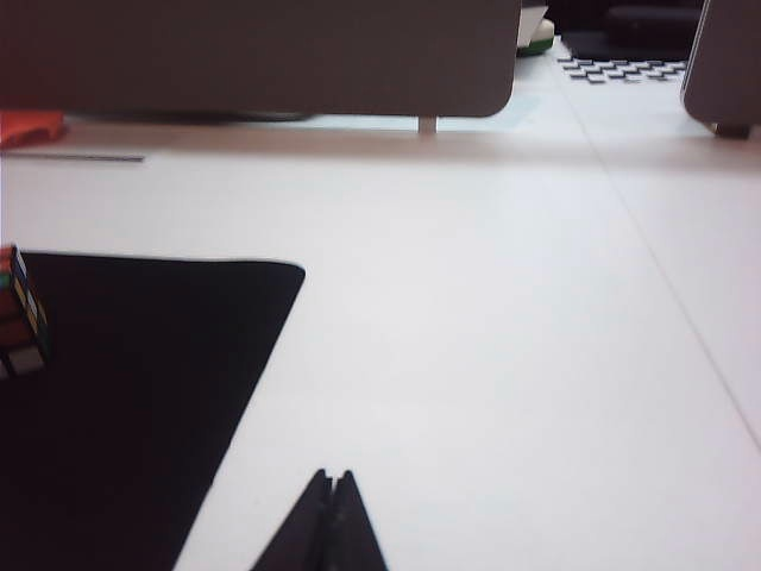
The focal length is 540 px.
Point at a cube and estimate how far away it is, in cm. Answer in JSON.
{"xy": [25, 342], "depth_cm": 32.0}
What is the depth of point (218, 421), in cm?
29.4
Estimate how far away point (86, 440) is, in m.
0.283
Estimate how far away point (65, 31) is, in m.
0.667
